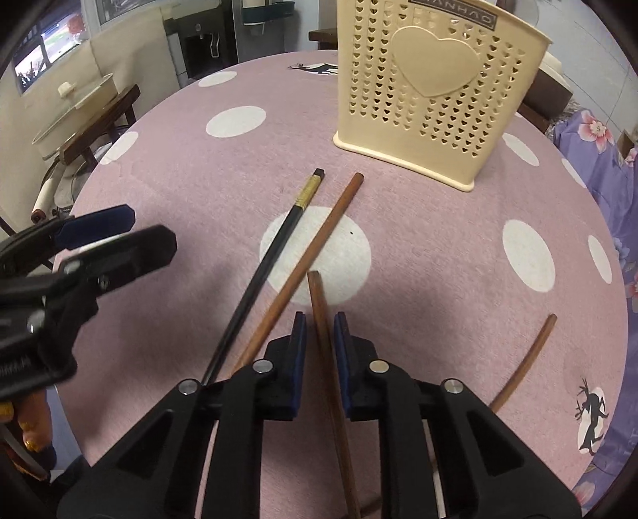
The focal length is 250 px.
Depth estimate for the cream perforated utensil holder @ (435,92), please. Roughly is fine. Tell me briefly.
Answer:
Maybe 5 inches.
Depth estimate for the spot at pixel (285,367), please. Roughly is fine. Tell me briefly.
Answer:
Maybe 3 inches.
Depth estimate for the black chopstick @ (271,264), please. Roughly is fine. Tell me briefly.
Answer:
Maybe 6 inches.
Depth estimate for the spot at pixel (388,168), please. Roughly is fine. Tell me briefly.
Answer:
Maybe 7 inches.
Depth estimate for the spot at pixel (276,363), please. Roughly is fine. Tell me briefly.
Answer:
Maybe 3 inches.
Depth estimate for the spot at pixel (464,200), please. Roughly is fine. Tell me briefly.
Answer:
Maybe 7 inches.
